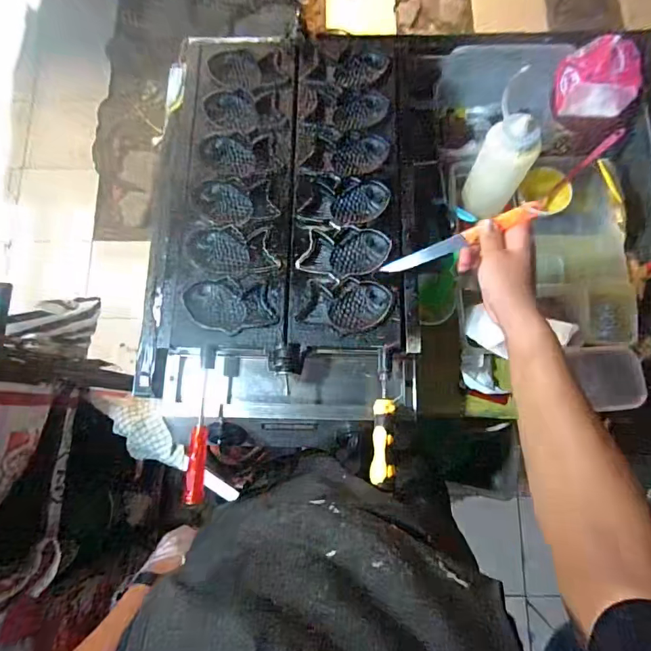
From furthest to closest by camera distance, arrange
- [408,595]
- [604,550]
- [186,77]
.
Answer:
[186,77] → [604,550] → [408,595]

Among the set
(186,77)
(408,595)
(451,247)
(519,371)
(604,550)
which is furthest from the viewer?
(186,77)

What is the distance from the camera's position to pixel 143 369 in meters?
0.603

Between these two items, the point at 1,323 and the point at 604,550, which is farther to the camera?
the point at 1,323

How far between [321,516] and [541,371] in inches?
10.41

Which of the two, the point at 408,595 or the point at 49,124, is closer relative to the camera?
the point at 408,595

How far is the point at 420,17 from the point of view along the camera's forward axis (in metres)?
1.720

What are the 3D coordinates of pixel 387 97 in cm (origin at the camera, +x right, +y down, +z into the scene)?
(9.5, -34.9, 66.0)

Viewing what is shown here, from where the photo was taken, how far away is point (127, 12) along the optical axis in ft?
5.566

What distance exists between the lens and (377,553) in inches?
12.74

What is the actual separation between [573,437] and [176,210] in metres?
0.579

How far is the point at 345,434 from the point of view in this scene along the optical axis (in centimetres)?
62.6

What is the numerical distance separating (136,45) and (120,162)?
53.0 centimetres

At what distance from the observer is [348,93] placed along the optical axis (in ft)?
2.185

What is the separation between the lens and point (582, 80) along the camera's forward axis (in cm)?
68.4

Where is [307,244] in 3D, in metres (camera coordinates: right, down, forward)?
(-0.025, -0.113, 0.604)

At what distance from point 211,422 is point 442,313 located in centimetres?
42.5

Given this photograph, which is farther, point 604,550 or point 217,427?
point 217,427

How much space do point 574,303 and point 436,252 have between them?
0.959 feet

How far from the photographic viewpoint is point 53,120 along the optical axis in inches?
65.47

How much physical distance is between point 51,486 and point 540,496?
69.8 centimetres

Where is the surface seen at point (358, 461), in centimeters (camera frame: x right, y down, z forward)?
(4.8, 19.6, 62.4)

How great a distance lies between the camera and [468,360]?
0.726 m
